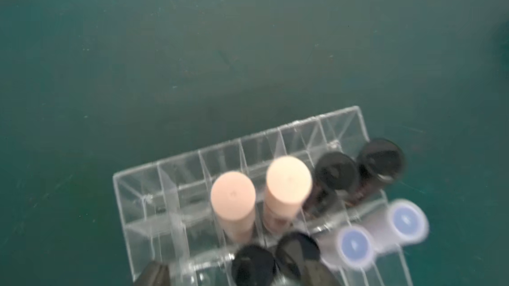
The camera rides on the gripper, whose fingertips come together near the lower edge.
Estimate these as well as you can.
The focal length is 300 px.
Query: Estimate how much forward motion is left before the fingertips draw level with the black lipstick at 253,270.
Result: ~2.9 cm
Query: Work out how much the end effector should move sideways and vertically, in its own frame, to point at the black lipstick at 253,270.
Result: right: 0.8 cm, down: 3.6 cm
